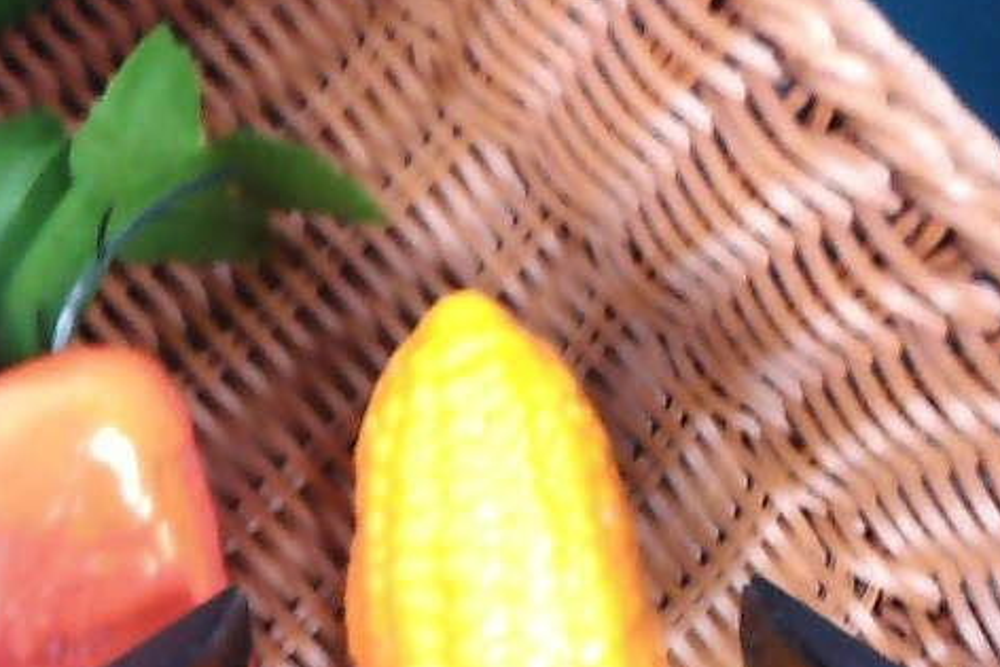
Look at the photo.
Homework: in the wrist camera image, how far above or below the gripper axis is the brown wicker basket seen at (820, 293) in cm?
3.2 up
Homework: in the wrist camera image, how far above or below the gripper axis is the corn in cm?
0.5 down
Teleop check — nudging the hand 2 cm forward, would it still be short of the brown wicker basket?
yes
